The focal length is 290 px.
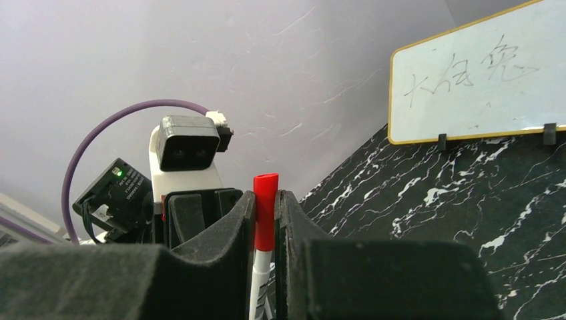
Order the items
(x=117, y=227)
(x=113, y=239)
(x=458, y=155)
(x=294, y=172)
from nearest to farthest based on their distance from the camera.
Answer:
(x=117, y=227), (x=113, y=239), (x=458, y=155), (x=294, y=172)

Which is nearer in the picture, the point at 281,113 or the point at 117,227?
the point at 117,227

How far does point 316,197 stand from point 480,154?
1.132 ft

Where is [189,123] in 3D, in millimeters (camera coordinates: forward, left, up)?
(221, 71, 31)

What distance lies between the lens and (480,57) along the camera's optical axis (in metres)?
0.493

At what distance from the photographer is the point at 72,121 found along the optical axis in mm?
573

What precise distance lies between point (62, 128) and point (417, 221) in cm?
69.2

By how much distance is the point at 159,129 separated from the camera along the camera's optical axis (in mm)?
222

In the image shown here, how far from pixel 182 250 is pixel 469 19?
0.816 m

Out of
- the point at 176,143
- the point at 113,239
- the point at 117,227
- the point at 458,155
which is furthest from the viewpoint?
the point at 458,155

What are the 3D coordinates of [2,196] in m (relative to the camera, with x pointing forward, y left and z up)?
(0.591, 0.580, -0.069)

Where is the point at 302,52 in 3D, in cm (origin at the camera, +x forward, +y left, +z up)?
(63.2, -4.2, 24.2)

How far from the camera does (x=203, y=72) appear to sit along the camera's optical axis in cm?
59.8

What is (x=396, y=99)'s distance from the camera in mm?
609

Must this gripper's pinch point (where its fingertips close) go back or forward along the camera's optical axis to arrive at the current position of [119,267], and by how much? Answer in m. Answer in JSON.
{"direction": "back", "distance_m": 0.117}

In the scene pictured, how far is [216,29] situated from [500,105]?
0.526 meters

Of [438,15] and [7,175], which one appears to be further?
[438,15]

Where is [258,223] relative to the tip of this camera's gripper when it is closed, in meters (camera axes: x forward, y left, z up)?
(-0.011, 0.004, -0.012)

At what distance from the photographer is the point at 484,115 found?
1.569 ft

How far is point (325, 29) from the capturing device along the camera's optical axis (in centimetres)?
62.6

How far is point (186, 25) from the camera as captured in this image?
0.559 meters

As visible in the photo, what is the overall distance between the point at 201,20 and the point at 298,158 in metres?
0.370

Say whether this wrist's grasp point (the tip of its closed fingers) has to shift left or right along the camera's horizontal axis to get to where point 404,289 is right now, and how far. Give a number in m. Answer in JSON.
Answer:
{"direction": "right", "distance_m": 0.021}

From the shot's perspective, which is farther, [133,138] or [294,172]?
[294,172]

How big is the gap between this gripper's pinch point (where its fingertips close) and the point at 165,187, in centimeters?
11.5

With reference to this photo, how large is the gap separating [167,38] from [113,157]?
27.6cm

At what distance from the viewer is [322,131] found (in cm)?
71.3
